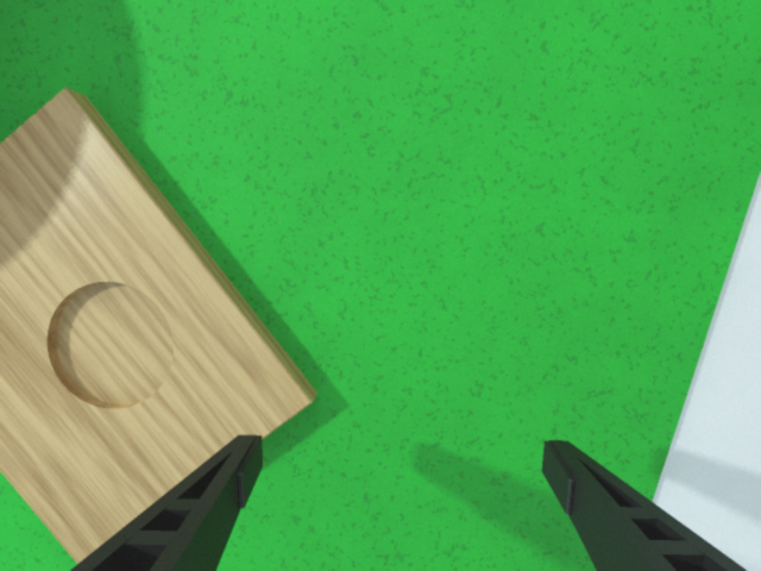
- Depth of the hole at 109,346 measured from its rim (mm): 4
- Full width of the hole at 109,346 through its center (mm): 39
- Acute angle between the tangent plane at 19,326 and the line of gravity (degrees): 90
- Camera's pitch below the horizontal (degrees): 84
